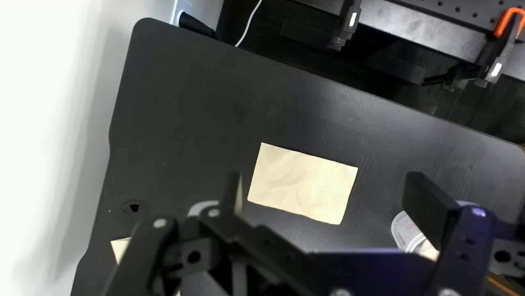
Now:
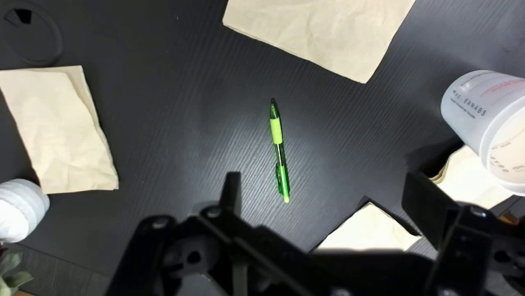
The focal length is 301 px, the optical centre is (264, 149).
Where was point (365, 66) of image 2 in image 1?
[335, 213]
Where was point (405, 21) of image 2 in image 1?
[353, 187]
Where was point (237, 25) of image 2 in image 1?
[256, 200]
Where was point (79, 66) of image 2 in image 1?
hidden
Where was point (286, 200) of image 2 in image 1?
out of view
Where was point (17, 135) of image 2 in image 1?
hidden
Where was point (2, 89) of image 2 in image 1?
[117, 252]
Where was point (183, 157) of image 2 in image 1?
hidden
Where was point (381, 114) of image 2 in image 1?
[355, 241]
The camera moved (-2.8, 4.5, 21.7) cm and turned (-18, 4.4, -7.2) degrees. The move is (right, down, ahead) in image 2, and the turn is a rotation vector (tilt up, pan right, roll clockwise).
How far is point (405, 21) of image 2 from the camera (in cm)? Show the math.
In image 1: (353, 187)
Lens distortion: small
With the camera's turn undone = (353, 187) rotated by (18, -4.4, 7.2) degrees = (329, 101)
Parallax in y = 101 − 21 = 80 px
Pixels from centre = 101 − 149 = -48 px
Depth = (focal length × move down − pixels from centre × move ahead) / parallax = (301 × 4.5 − (-48) × 21.7) / 80 = (1354.5 − (-1041.6)) / 80 = 2396.1 / 80 = 30.0 cm
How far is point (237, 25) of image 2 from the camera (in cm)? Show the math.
In image 1: (256, 200)
Lens distortion: small
With the camera's turn undone = (256, 200) rotated by (18, -4.4, 7.2) degrees = (232, 102)
Parallax in y = 102 − 25 = 77 px
Pixels from centre = 102 − 149 = -47 px
Depth = (focal length × move down − pixels from centre × move ahead) / parallax = (301 × 4.5 − (-47) × 21.7) / 77 = (1354.5 − (-1019.9)) / 77 = 2374.4 / 77 = 30.8 cm
